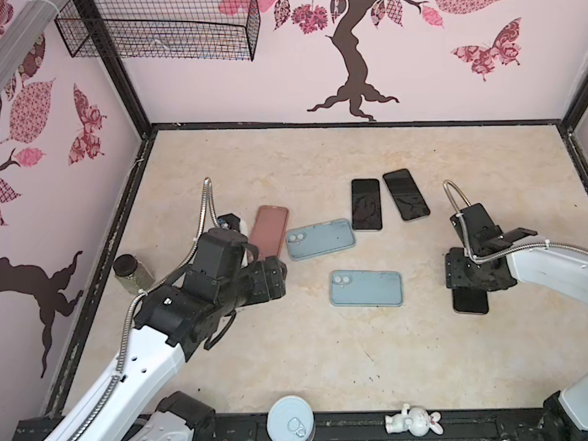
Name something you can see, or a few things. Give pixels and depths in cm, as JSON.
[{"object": "black phone upright", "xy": [365, 193], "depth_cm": 109.2}, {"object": "black phone tilted middle", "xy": [404, 190], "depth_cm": 108.3}, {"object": "white rabbit figurine", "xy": [415, 420], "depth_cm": 74.6}, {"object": "white round can", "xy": [291, 425], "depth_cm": 72.1}]
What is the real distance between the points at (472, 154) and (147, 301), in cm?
88.3
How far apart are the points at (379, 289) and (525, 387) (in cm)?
31.7
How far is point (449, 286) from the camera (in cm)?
87.3
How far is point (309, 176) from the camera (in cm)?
113.2
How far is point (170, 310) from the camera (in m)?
0.536
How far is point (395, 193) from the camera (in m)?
1.084
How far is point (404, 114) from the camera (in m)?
1.262
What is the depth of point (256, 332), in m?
0.887
